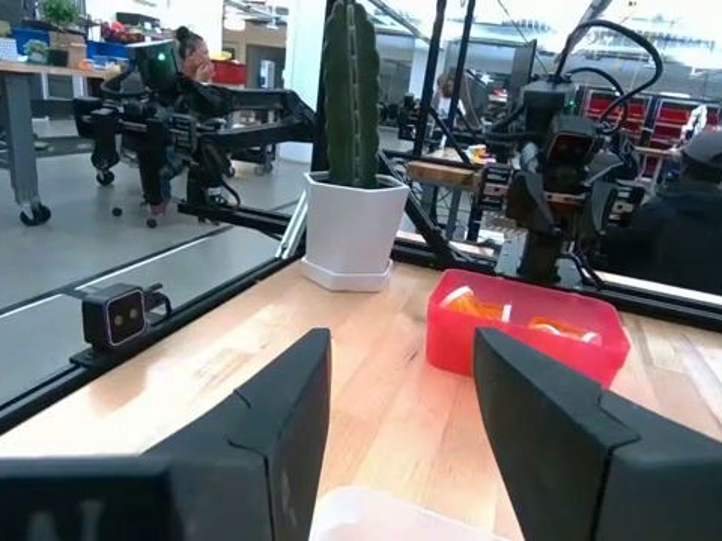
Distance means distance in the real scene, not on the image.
Query: Distance, point <27, 295> to point <415, 514>?
Result: roughly 2570mm
Query: Distance, point <331, 137> to point <492, 435>?
Result: roughly 579mm
Query: Distance, point <5, 337> to point <462, 305>?
Result: roughly 2119mm
Query: Depth estimate for point <27, 295>, please.
Result: roughly 2296mm
